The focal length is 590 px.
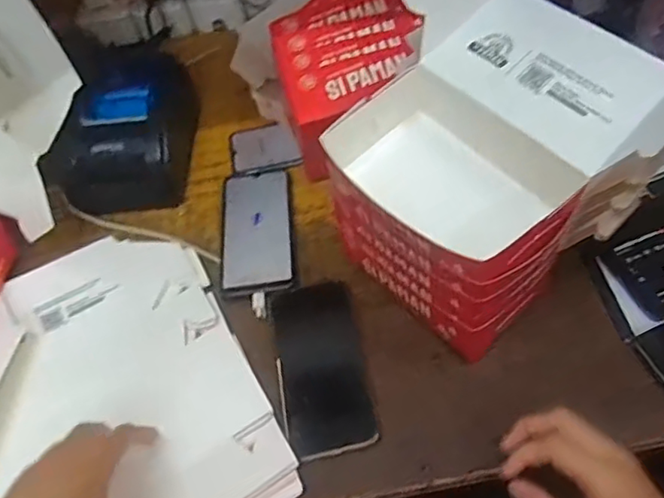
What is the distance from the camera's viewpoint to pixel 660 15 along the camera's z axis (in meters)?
0.676

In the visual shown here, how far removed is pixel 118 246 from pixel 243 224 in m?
0.139

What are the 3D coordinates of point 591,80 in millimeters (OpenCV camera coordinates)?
(208, -135, 459)

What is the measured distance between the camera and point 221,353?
57.3cm

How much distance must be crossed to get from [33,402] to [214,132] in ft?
1.226

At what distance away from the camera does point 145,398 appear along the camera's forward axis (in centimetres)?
55.8

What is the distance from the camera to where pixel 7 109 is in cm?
70.7

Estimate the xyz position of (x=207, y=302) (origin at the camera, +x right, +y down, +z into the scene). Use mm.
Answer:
(-126, 54, 609)

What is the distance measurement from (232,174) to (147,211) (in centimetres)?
10.9

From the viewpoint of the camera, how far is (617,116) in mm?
435

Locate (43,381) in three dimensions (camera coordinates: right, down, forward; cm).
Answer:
(-27.1, 12.5, 57.7)

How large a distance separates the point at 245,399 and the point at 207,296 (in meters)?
0.126

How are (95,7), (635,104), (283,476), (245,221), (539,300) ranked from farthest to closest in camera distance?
(95,7)
(245,221)
(539,300)
(283,476)
(635,104)

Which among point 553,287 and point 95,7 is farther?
point 95,7

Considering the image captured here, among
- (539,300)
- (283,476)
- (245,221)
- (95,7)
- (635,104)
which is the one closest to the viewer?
(635,104)

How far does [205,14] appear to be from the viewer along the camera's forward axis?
909 millimetres

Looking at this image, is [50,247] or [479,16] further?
[50,247]

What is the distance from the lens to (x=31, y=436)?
539 mm

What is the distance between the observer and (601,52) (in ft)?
1.541

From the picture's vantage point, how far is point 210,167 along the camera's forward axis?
74.8 centimetres

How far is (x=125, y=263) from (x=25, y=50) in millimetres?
251

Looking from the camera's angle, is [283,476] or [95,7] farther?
[95,7]

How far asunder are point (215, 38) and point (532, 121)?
2.018ft
